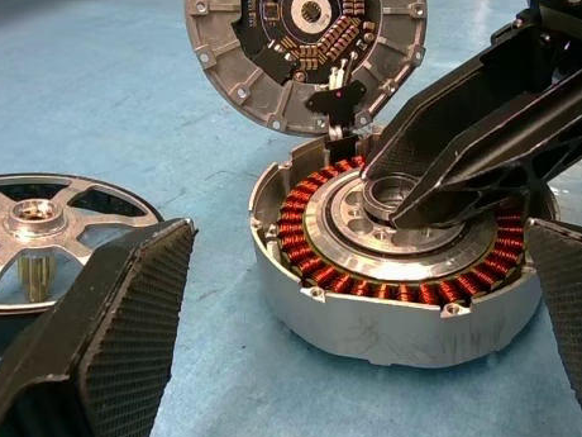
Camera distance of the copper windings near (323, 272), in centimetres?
The copper windings near (323, 272) sits about 14.0 centimetres away.

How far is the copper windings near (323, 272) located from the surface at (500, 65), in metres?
Around 0.087 metres.

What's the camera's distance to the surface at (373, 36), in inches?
I'd say 7.4 inches.

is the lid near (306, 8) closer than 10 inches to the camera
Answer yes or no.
Yes

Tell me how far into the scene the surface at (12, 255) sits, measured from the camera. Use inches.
5.9 inches, roughly.

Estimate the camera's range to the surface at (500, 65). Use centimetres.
Looks like 15.2 centimetres.

